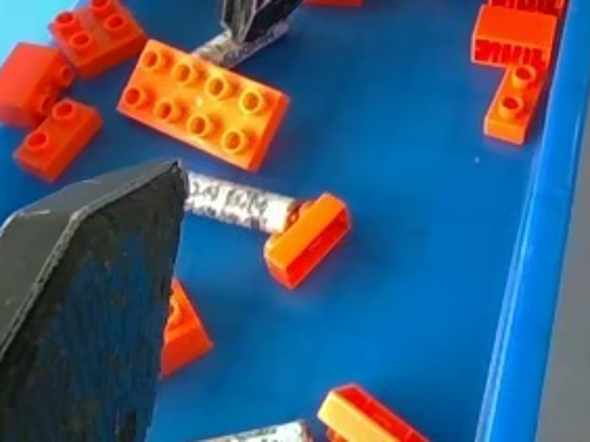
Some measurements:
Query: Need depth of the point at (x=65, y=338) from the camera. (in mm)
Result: That's 71 millimetres.
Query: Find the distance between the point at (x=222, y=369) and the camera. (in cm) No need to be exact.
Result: About 25 centimetres from the camera.
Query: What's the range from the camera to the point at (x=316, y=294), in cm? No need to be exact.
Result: The point at (x=316, y=294) sits about 26 centimetres away.
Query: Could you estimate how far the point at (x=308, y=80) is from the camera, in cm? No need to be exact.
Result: 31 centimetres from the camera.
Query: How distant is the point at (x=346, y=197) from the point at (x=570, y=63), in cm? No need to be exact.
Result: About 9 centimetres.
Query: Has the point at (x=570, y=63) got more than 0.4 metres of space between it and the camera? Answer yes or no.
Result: No.
